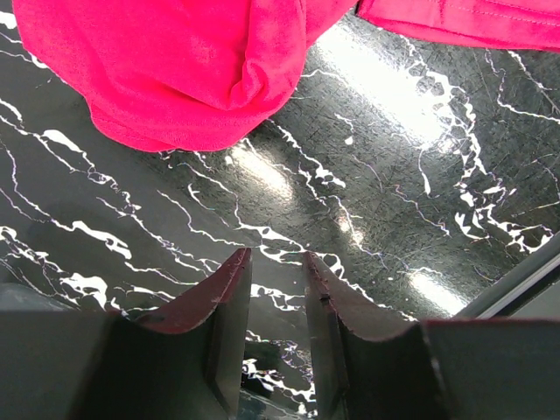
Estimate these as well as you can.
Identify the one closer to the camera: the spot at pixel (x=174, y=64) or the spot at pixel (x=343, y=258).
Options: the spot at pixel (x=343, y=258) | the spot at pixel (x=174, y=64)
Answer: the spot at pixel (x=174, y=64)
how far away is the spot at pixel (x=429, y=200) from the camera in this shot
Options: 27 centimetres | 16 centimetres
Answer: 27 centimetres
Give me the range from the camera to the spot at pixel (x=150, y=91).
Options: 37 centimetres | 7 centimetres | 12 centimetres | 21 centimetres
Answer: 21 centimetres
How far into the scene is the spot at pixel (x=478, y=249), counting from the camera?
Options: 141 centimetres | 29 centimetres | 65 centimetres | 309 centimetres
Answer: 29 centimetres
